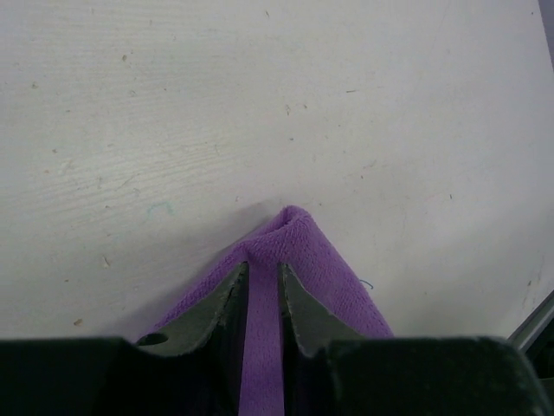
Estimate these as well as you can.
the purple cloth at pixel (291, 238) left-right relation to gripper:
right
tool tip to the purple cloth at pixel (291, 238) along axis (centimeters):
3
